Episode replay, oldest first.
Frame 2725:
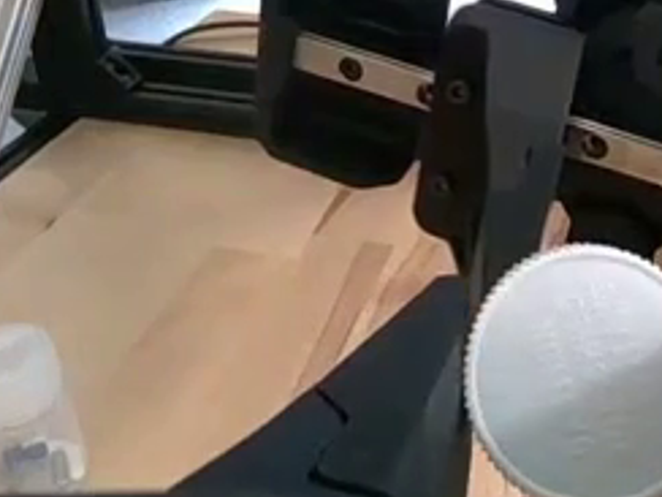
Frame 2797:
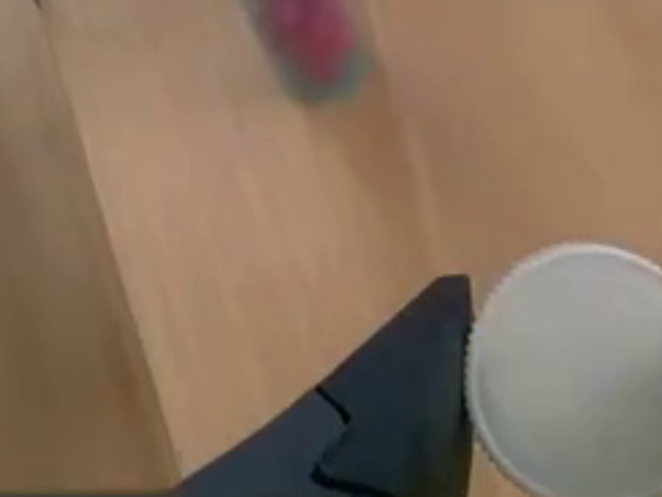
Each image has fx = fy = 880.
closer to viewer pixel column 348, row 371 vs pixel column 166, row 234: Pixel column 348, row 371
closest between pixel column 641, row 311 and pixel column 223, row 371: Pixel column 641, row 311
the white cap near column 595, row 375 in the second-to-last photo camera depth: 0.087 meters
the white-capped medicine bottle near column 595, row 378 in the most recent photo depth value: 0.087 meters
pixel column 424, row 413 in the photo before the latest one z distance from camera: 0.072 meters
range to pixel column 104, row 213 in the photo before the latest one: 0.495 meters
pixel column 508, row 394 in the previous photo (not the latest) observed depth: 0.089 meters
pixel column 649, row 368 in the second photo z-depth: 0.086 meters
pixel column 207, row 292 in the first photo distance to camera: 0.435 meters
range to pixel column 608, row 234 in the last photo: 0.181 meters
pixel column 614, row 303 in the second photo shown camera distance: 0.088 meters
